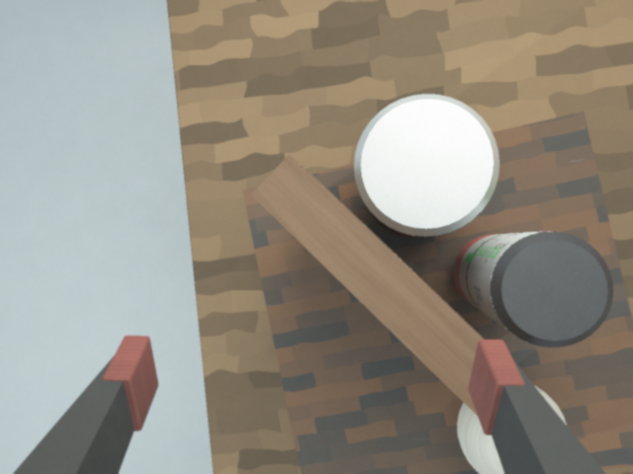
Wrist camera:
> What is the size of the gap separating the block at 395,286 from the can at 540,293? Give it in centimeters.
1.1 cm
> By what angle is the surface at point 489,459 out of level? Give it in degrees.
38 degrees
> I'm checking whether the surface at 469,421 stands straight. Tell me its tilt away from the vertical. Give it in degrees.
23 degrees
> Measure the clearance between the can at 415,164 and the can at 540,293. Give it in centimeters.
1.8 cm
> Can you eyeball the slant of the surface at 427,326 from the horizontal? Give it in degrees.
0 degrees
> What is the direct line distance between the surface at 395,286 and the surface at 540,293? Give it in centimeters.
6.6 cm
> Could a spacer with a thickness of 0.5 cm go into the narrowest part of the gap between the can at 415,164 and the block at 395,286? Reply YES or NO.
YES
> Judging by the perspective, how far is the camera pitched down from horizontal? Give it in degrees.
82 degrees
